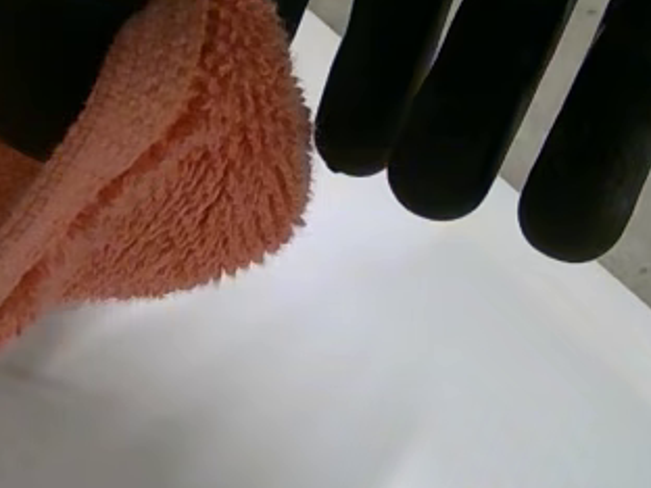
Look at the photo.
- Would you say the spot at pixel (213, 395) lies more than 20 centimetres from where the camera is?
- yes
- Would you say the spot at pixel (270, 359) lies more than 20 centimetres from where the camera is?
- yes
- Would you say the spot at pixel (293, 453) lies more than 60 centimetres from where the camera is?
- no
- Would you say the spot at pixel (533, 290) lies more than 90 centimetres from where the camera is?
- no
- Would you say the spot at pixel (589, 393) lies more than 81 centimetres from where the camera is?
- no
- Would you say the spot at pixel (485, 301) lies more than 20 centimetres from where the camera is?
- yes
